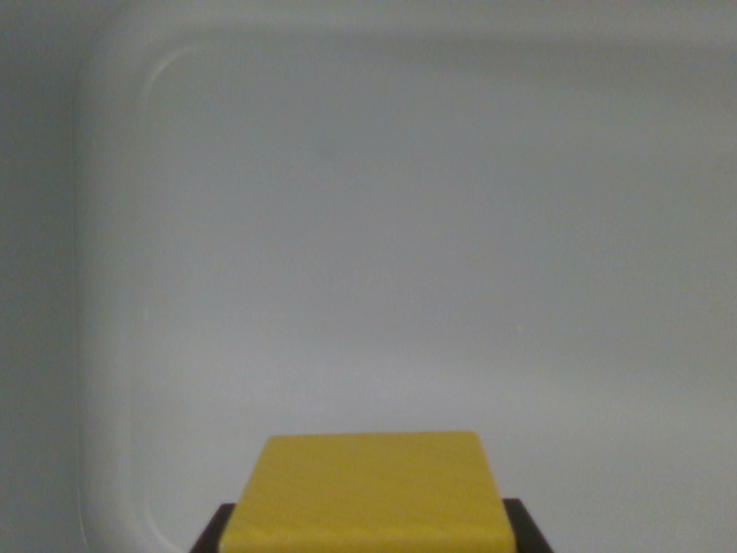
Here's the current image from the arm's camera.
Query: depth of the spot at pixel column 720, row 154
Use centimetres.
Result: 42.8 centimeters
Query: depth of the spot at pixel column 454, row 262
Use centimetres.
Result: 44.0 centimeters
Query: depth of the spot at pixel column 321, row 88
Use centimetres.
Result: 42.6 centimeters
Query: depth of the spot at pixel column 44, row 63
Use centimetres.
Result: 38.5 centimeters
